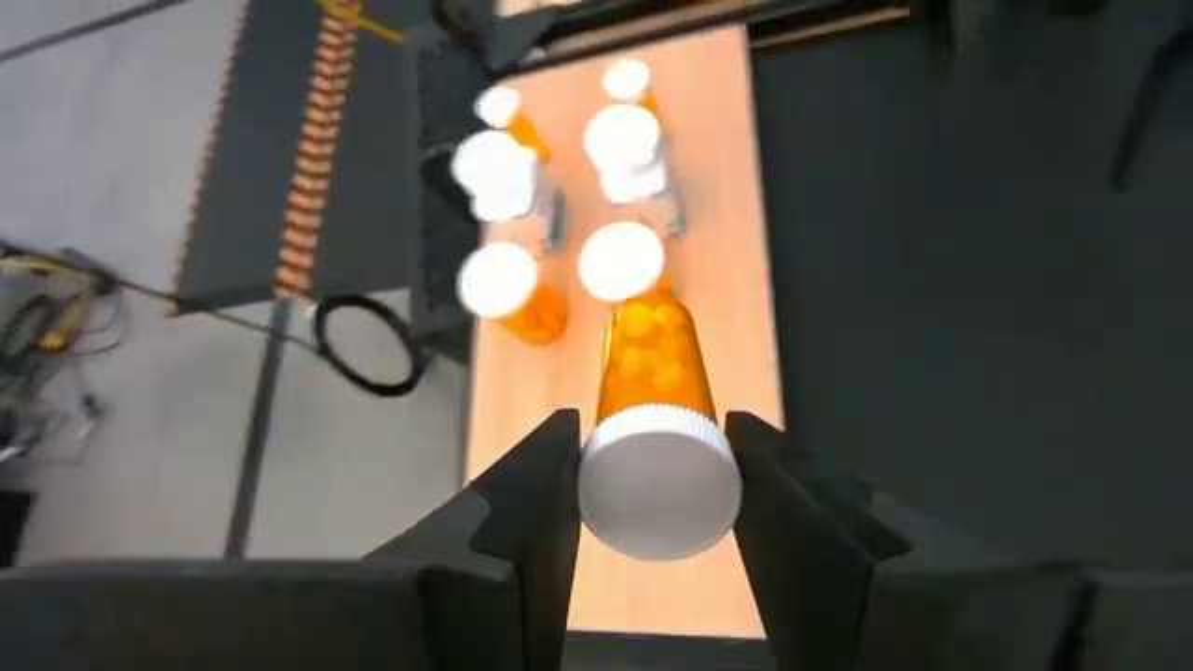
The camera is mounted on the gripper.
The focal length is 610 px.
What depth would a depth sensor at the camera report for the orange medicine bottle seen at (660,478)?
[a] 9.0 centimetres
[b] 4.9 centimetres
[c] 1.4 centimetres
[d] 2.6 centimetres
Answer: a
From where this photo was taken, how far away is the cap seen at (498,271)?
[a] 34.3 centimetres
[b] 86.1 centimetres
[c] 54.3 centimetres
[d] 136.3 centimetres
Answer: a
Hey, how wide's the cap seen at (498,271)?
[a] 3.0 centimetres
[b] 1.9 centimetres
[c] 4.7 centimetres
Answer: c
